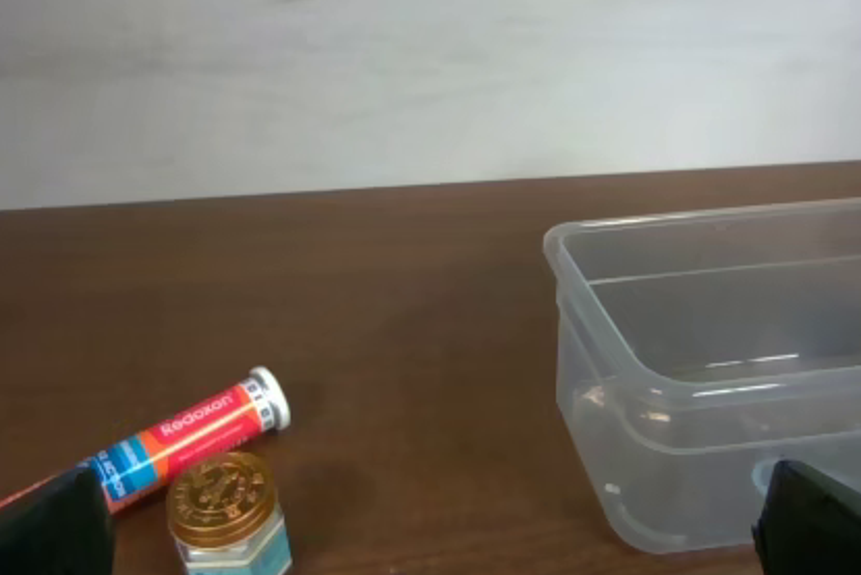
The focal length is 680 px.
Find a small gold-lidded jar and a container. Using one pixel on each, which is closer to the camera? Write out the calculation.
Small gold-lidded jar: at (225, 517), depth ≈ 24.3 cm
Container: at (768, 324), depth ≈ 37.5 cm
Depths: 24.3 < 37.5
Closer to the camera: small gold-lidded jar
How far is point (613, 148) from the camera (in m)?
0.634
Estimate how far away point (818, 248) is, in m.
0.354
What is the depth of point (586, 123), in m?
0.618
